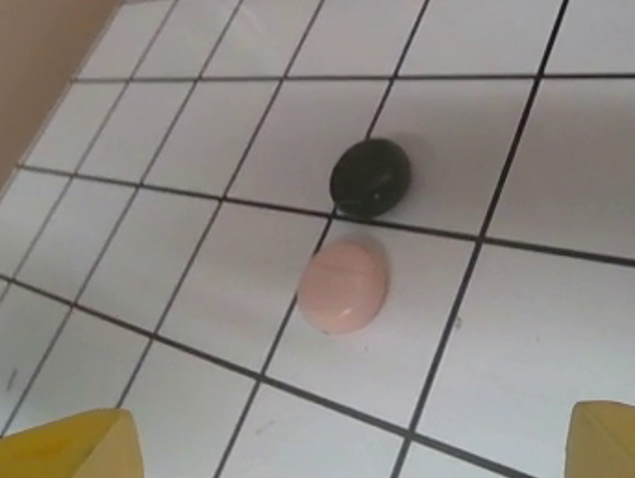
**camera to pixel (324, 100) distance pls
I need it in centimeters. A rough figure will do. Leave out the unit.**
49

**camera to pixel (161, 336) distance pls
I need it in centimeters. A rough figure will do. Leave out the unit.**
47

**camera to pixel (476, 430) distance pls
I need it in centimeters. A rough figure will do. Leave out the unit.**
32

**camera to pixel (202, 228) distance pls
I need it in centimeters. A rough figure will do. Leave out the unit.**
50

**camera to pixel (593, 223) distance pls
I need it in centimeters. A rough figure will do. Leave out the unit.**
33

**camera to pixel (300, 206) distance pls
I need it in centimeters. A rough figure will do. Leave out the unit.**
45

